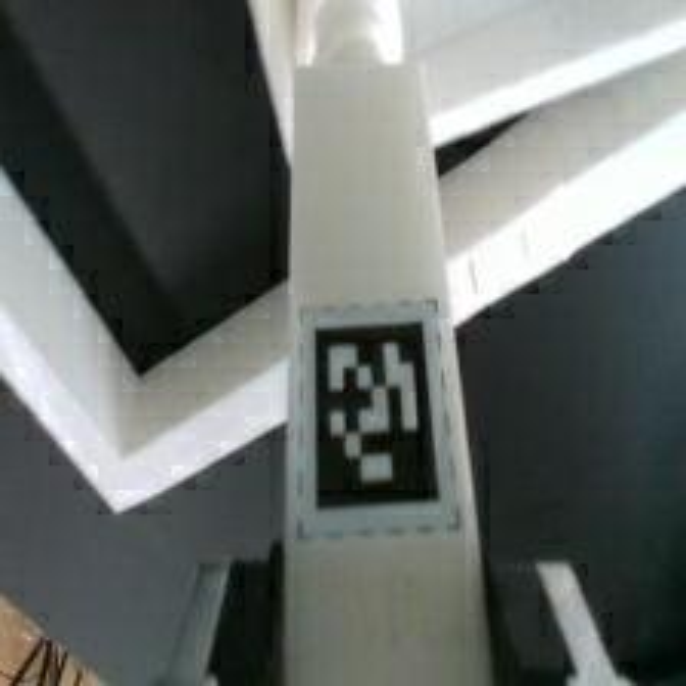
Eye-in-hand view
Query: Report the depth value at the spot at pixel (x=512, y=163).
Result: 190 millimeters
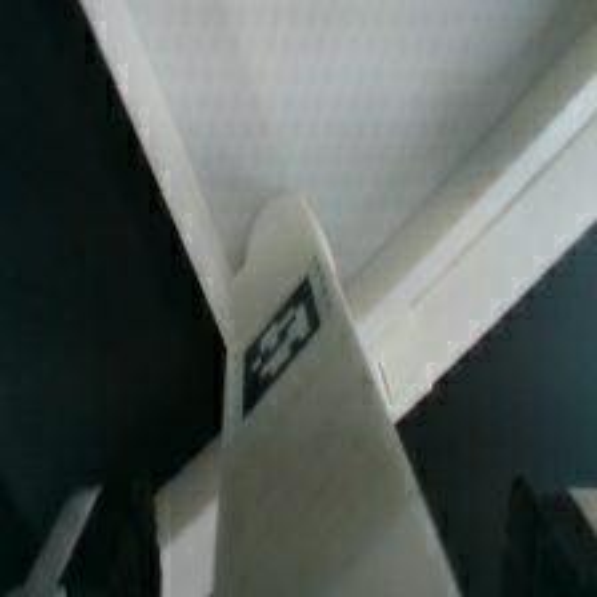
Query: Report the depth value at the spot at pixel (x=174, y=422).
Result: 182 millimeters
